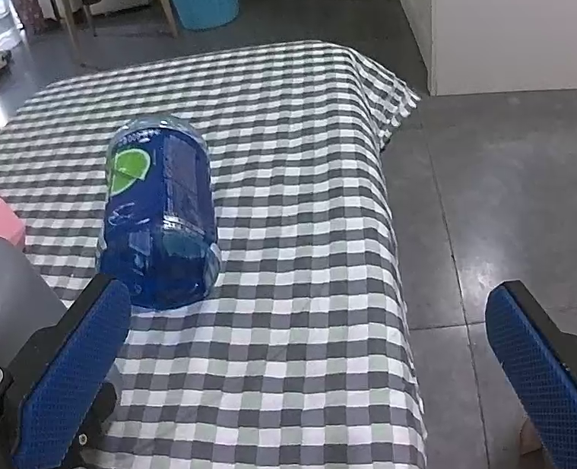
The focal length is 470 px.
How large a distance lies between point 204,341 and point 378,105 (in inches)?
12.27

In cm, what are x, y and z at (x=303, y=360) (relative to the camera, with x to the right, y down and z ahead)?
(0.7, 6.4, 23.3)

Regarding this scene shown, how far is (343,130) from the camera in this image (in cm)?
35.7

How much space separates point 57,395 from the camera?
0.253 feet

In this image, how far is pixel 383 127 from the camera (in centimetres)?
45.3

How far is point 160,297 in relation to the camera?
10.13 inches

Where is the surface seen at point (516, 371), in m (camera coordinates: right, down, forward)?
(0.050, 0.033, 0.094)

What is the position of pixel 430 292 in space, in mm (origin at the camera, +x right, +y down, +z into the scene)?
(268, 116, 866)

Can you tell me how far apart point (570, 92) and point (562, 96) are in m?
0.05

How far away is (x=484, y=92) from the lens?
4.193ft

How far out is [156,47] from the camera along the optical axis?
1.88 meters

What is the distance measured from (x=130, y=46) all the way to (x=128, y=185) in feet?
6.50

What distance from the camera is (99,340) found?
9.7 centimetres

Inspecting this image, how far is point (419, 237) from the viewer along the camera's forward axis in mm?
961

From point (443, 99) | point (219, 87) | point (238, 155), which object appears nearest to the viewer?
point (238, 155)

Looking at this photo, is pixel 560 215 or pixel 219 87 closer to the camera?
pixel 219 87

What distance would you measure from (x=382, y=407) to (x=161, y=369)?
115 millimetres

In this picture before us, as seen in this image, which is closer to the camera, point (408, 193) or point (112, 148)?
point (112, 148)

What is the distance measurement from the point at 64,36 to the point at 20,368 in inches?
108.85

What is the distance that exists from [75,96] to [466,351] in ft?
2.37

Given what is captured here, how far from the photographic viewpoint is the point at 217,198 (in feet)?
1.07

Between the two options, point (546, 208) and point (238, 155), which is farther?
point (546, 208)

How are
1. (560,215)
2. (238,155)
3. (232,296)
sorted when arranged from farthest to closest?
(560,215), (238,155), (232,296)
